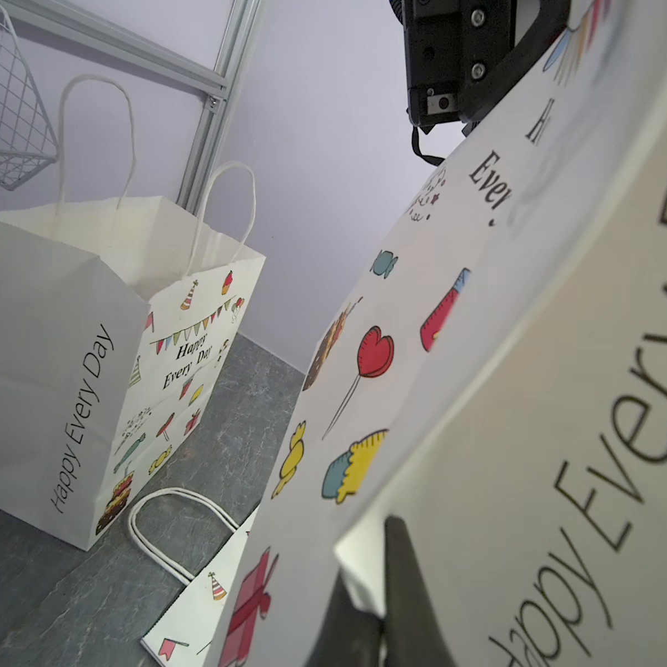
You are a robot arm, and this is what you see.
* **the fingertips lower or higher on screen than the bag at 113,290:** Lower
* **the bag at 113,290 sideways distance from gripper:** Left by 19.6 cm
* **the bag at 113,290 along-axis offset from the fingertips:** 20.7 cm
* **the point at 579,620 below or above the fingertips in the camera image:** Below
